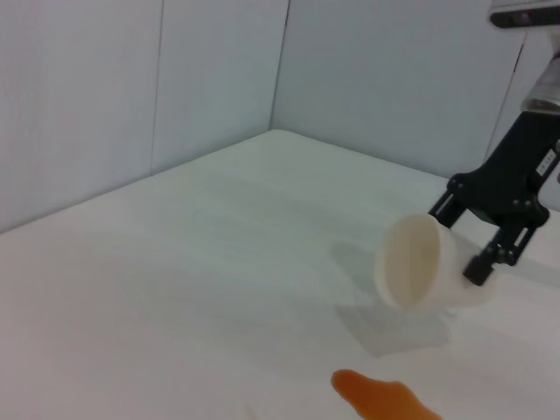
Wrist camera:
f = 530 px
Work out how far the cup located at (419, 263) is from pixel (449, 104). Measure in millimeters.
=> 516 millimeters
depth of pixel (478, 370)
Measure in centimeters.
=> 44.7 centimeters
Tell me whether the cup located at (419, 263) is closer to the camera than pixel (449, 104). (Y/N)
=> Y
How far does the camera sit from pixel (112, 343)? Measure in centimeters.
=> 39.3 centimeters
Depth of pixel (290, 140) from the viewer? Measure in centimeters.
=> 95.4 centimeters
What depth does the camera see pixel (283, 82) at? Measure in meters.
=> 0.967 meters
